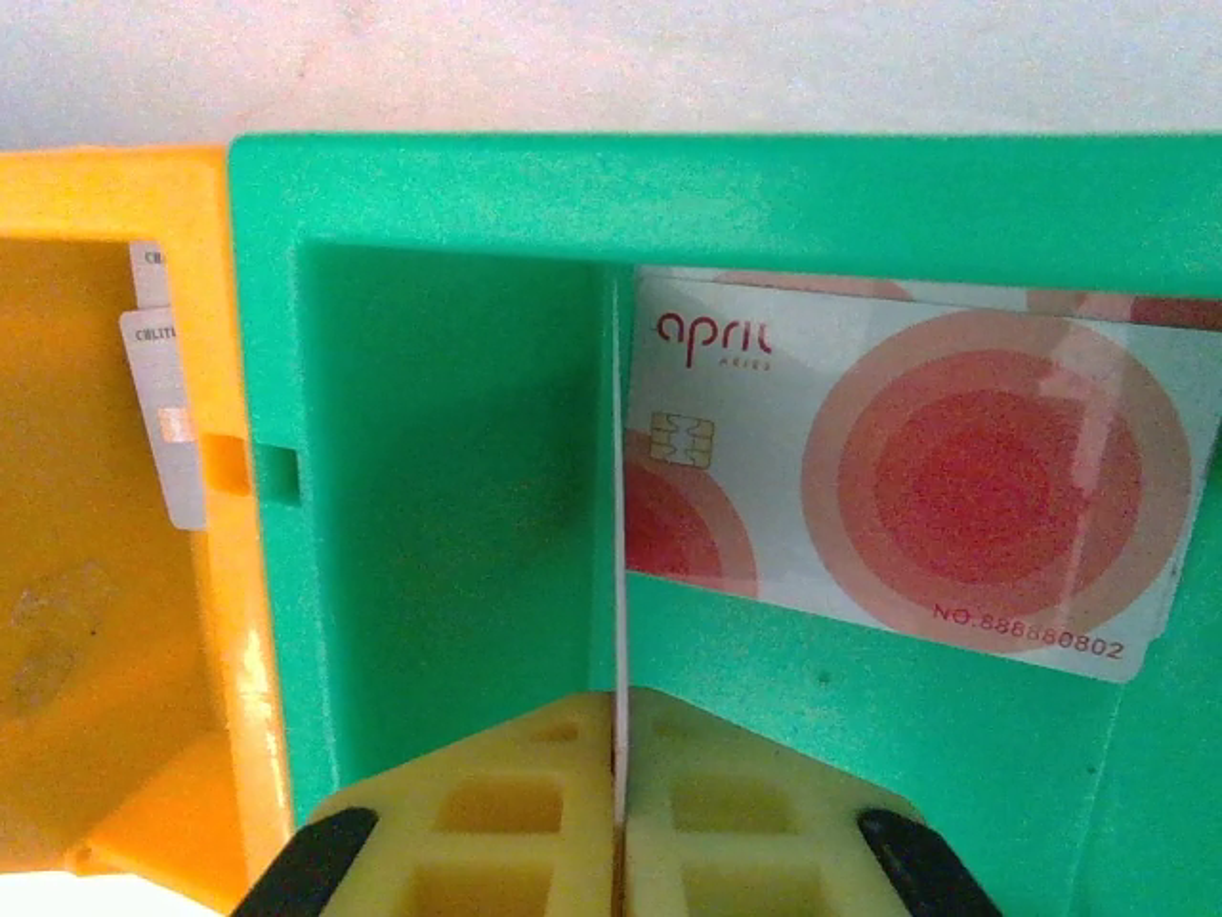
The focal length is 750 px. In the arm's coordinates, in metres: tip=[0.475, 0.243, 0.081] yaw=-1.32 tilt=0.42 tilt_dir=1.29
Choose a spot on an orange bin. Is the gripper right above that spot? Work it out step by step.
Orange bin: at (142, 734)
Spot straight below the gripper: (711, 582)
Offset right in the image ≈ -0.151 m
Offset up in the image ≈ -0.067 m
Image right, in the arm's axes = (cos(yaw), sin(yaw)) = (cos(-1.32), sin(-1.32)) = (0.248, -0.969)
Image up, in the arm's axes = (-sin(yaw), cos(yaw)) = (0.969, 0.248)
Move = offset right * image right + offset up * image up = -0.151 * (0.248, -0.969) + (-0.067) * (0.969, 0.248) = (-0.102, 0.130) m
Target = tip + move = (0.475, 0.243) + (-0.102, 0.130) = (0.373, 0.373) m
Length of the move = sqrt((-0.102)^2 + 0.130^2) = 0.165 m
Lined up (within 0.02 m)? 0.165 >= 0.02, so no
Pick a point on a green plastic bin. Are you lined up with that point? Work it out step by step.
Green plastic bin: at (430, 281)
Spot straight below the gripper: (711, 582)
Offset right in the image ≈ -0.026 m
Offset up in the image ≈ 0.054 m
Image right, in the arm's axes = (cos(yaw), sin(yaw)) = (cos(-1.32), sin(-1.32)) = (0.248, -0.969)
Image up, in the arm's axes = (-sin(yaw), cos(yaw)) = (0.969, 0.248)
Move = offset right * image right + offset up * image up = -0.026 * (0.248, -0.969) + 0.054 * (0.969, 0.248) = (0.046, 0.039) m
Target = tip + move = (0.475, 0.243) + (0.046, 0.039) = (0.521, 0.282) m
Length of the move = sqrt(0.046^2 + 0.039^2) = 0.060 m
Lined up (within 0.02 m)? 0.060 >= 0.02, so no
